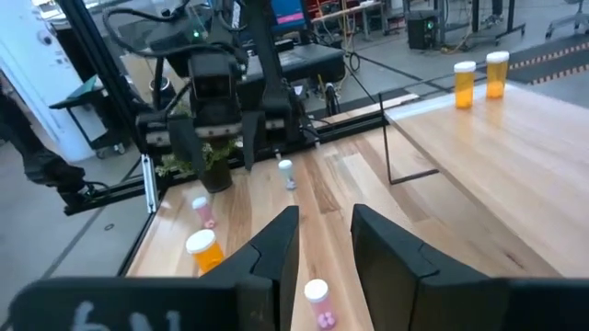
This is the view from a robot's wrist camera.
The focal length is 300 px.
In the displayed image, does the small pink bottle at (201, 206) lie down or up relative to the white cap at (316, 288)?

Up

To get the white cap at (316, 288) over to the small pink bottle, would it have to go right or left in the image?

Left

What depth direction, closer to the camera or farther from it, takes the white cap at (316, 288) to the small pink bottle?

Farther

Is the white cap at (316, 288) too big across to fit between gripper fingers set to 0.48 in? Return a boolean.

True

